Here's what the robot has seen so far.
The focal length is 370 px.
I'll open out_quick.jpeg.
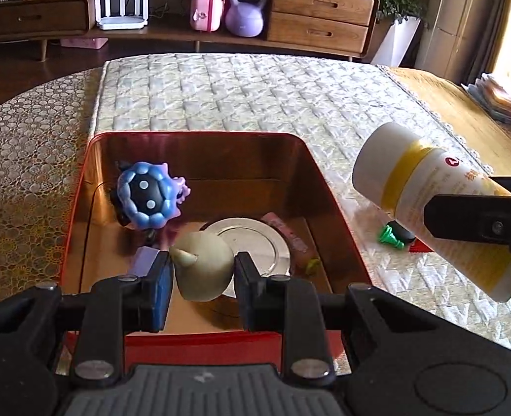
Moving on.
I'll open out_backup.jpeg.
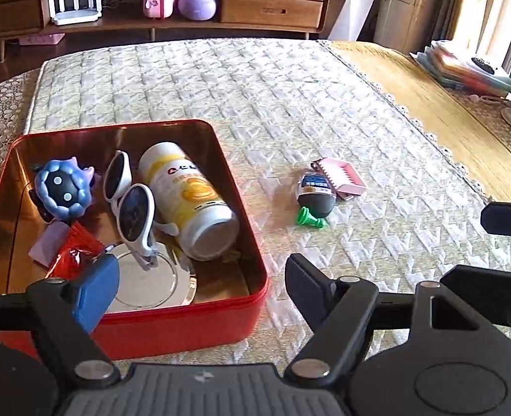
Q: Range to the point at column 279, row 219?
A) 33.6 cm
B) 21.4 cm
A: A
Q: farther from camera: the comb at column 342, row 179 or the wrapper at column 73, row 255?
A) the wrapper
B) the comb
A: B
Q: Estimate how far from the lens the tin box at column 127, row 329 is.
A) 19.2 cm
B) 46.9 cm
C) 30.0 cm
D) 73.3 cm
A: A
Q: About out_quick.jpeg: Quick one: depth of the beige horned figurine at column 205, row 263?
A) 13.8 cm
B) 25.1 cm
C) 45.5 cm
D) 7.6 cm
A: A
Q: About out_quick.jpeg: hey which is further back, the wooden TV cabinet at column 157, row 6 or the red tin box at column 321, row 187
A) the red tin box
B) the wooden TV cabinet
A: B
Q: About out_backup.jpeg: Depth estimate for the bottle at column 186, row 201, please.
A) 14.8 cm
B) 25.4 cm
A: B
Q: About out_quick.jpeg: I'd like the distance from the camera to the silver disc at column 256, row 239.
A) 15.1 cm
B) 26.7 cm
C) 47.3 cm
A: B
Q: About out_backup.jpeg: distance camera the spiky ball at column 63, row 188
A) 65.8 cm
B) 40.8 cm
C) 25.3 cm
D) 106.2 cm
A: C
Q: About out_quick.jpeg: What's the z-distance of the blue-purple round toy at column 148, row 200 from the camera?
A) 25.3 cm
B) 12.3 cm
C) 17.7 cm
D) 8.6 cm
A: A
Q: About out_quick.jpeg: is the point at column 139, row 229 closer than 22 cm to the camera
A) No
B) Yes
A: A
